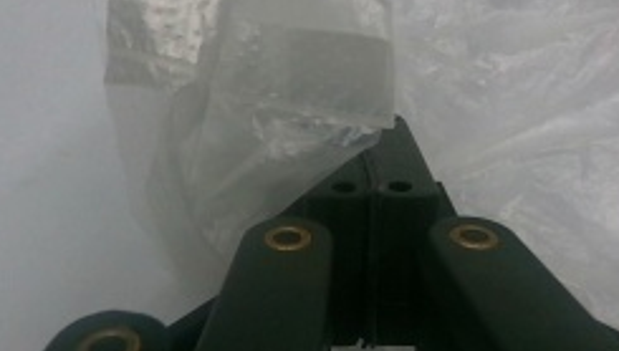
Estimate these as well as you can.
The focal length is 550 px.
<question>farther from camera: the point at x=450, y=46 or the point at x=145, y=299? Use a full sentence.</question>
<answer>When the point at x=450, y=46 and the point at x=145, y=299 are compared by camera distance, the farther is the point at x=450, y=46.</answer>
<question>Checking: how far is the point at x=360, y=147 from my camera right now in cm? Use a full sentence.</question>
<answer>Looking through the camera, the point at x=360, y=147 is about 10.7 cm away.</answer>
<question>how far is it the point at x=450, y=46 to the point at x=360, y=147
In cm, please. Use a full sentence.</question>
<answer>The estimated distance from the point at x=360, y=147 to the point at x=450, y=46 is 5.2 cm.</answer>
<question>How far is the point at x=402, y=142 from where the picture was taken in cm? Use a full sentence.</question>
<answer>From the lens, the point at x=402, y=142 is about 10.5 cm away.</answer>
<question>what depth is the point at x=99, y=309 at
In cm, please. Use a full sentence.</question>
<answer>In camera coordinates, the point at x=99, y=309 has a depth of 10.7 cm.</answer>
